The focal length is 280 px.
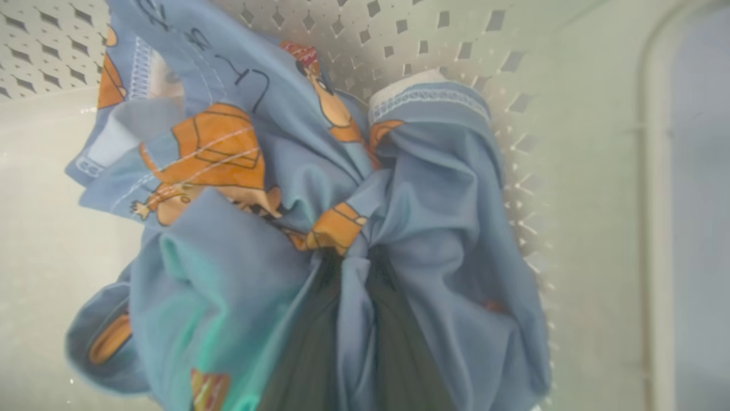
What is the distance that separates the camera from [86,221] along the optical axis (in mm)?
150

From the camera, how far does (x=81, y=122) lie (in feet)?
0.457

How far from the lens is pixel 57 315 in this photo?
0.480 feet

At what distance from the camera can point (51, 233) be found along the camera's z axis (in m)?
0.147

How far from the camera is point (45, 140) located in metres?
0.138

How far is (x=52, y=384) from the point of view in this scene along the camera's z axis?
0.145 m

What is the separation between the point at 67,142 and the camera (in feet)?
0.465
